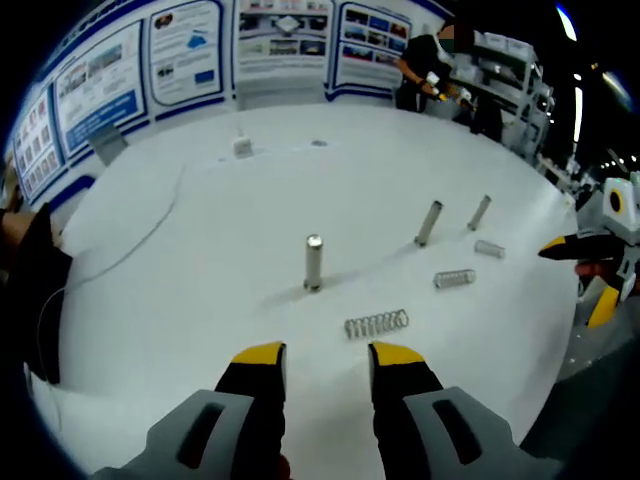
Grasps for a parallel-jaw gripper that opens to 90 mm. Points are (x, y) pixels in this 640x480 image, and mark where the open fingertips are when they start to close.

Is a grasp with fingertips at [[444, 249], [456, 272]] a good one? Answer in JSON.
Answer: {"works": false, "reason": "misses"}

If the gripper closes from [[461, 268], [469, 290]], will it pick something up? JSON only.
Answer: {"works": true}

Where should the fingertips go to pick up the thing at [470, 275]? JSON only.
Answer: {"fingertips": [[452, 267], [463, 292]]}

